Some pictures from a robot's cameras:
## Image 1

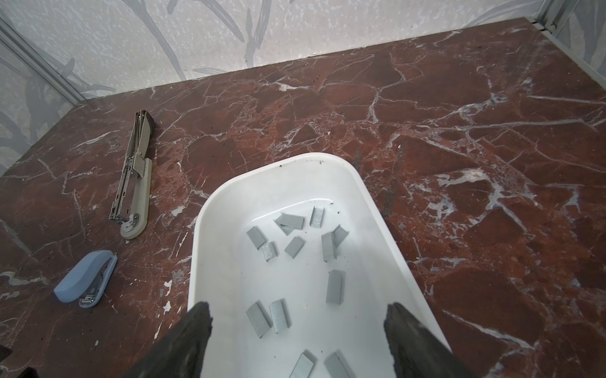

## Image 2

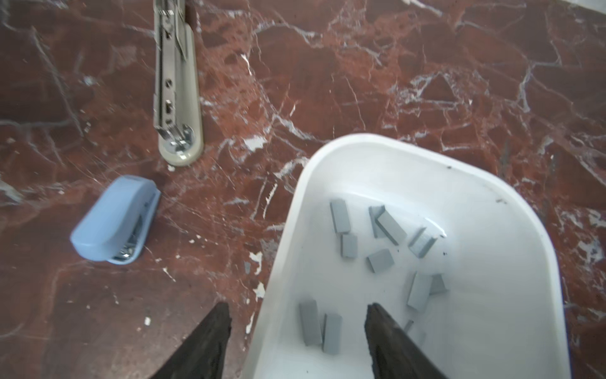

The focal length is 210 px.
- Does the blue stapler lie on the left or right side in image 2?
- left
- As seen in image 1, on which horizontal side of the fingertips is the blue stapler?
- left
